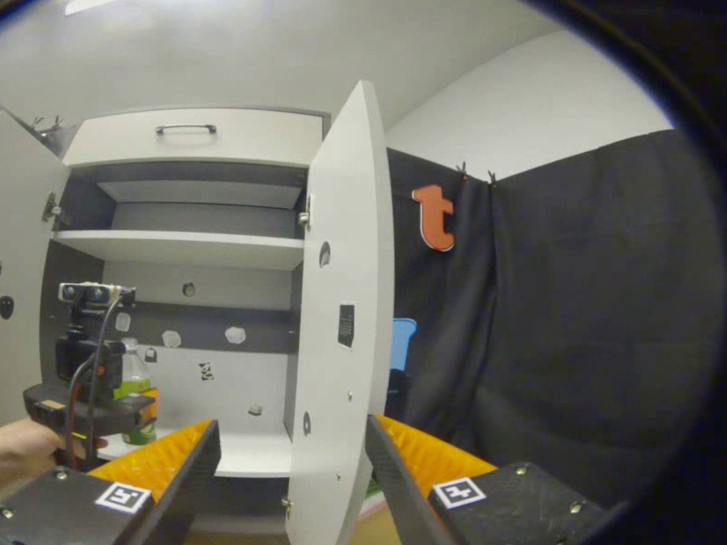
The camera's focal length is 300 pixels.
**Which is farther from the spot the photo was taken from, point x=374, y=284 or point x=203, y=127?**
point x=203, y=127

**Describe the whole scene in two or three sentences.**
A white and dark grey cabinet stands in a room beside black curtains, with a red letter-shaped piece and a blue piece showing against the fabric. A hand at the left holds a black gripper device near a bottle inside the cabinet. In the foreground are two black gripper fingers with orange pads.

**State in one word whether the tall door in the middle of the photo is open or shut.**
Open

**What's the range from the camera to the shelf near x=179, y=246 in inches? Leave out the unit.**
17.5

**Q: distance between point x=414, y=331 and the handle near x=186, y=129 in inches? Leave out the unit.**
36.3

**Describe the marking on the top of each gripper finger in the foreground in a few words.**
A black-and-white square fiducial marker

